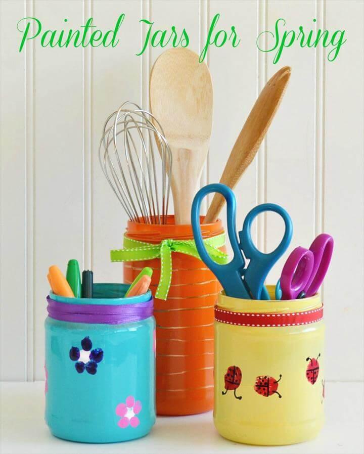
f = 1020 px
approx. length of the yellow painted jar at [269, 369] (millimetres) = 116
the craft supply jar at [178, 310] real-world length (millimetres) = 161
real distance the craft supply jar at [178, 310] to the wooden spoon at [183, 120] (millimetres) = 164
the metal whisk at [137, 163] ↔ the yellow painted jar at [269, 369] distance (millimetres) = 267
